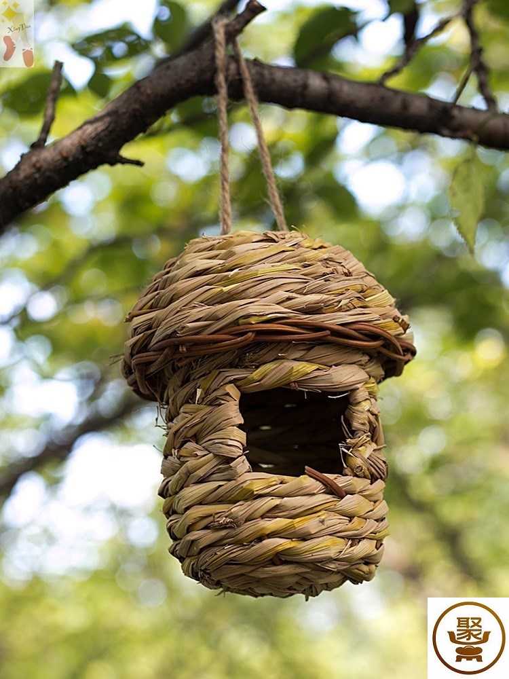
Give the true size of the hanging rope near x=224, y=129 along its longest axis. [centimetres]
around 8.9 cm
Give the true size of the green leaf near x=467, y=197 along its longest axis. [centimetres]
around 4.5 cm
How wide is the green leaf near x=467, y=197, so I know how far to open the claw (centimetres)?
around 1.6 cm
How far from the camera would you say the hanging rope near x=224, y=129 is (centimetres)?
around 44.3 cm
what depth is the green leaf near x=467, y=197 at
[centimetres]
around 47.8 cm
